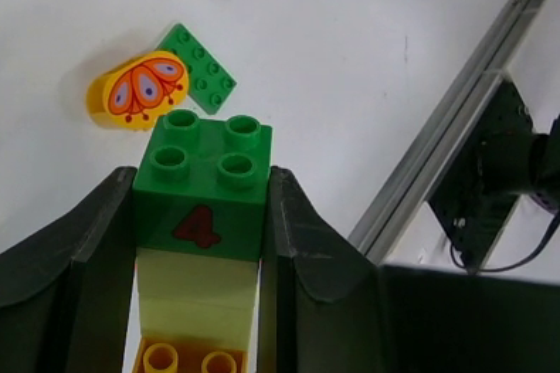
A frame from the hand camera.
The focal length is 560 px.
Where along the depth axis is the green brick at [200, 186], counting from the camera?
Its depth is about 0.130 metres.
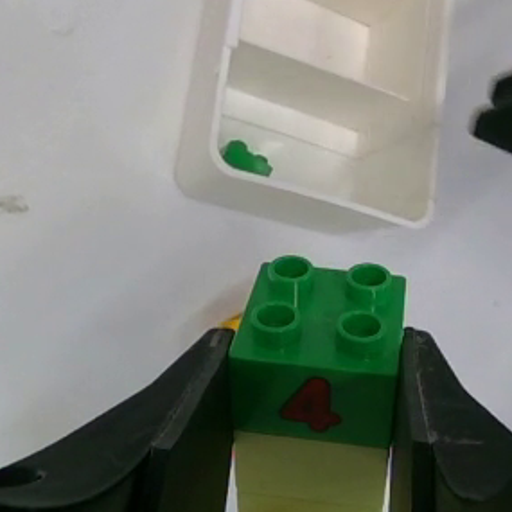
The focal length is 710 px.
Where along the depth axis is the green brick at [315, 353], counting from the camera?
Its depth is about 0.130 metres.
